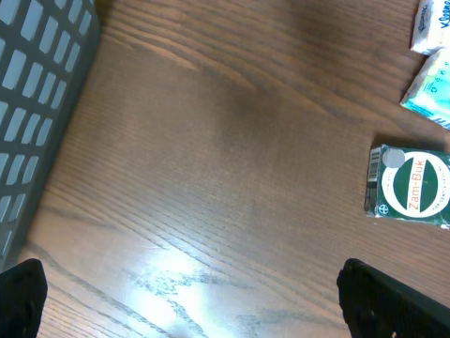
Query: In order to align with the teal packet near <445, 95>, should the arm translate left or right?
Result: right
Query: Give the horizontal offset in the image from the fingertips to the green Zam-Buk box near <412, 175>. (in centimetres) No need to be exact. Don't use digits.
Result: right by nineteen centimetres
Query: how far do the fingers have to go forward to get to the green Zam-Buk box near <412, 175>
(in centimetres) No need to be exact. Don't use digits.
Result: sixteen centimetres
